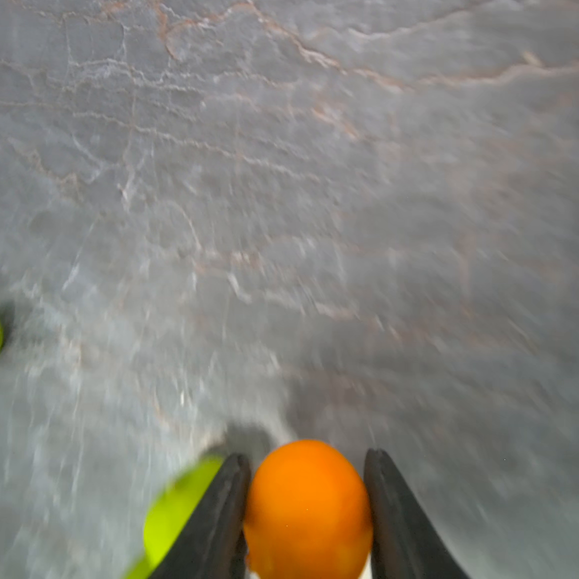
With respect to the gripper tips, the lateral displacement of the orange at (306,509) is 0.001 m to the right.
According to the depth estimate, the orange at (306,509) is 0.073 m from the camera.
